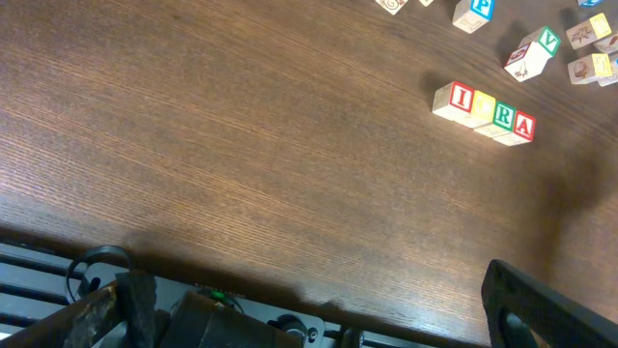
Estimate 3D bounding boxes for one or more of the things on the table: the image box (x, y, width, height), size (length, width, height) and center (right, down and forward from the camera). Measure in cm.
wooden letter block: [433, 81, 41, 39]; [3.2, 3.2, 3.1]; [16.4, -8.2, 36.0] cm
wooden letter block: [455, 90, 41, 39]; [3.4, 2.9, 3.1]; [19.3, -7.4, 36.8] cm
wooden letter block: [474, 102, 43, 36]; [3.3, 3.0, 3.1]; [22.1, -6.3, 37.5] cm

